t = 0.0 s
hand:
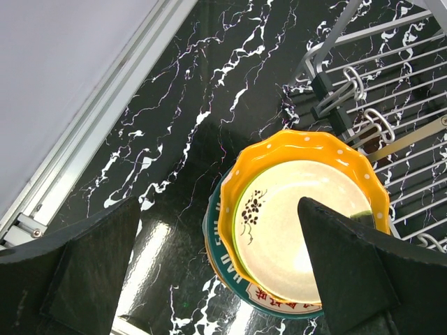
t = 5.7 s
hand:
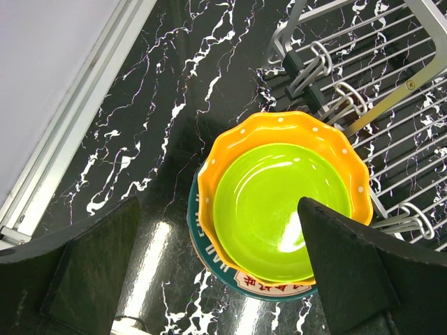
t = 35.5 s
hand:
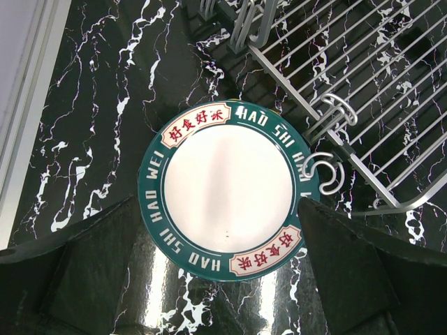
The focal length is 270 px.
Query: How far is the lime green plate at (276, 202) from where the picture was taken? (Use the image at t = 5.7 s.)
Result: 297 mm or so.
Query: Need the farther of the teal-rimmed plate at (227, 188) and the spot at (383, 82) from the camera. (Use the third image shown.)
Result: That would be the spot at (383, 82).
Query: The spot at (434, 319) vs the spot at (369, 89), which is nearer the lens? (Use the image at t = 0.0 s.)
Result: The spot at (434, 319), I think.
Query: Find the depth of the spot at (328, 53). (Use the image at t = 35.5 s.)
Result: Depth: 414 mm.
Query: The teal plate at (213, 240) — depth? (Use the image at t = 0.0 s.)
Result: Somewhere near 309 mm.
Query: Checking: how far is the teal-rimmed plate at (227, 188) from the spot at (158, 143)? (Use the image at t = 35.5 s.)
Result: Estimated: 93 mm.
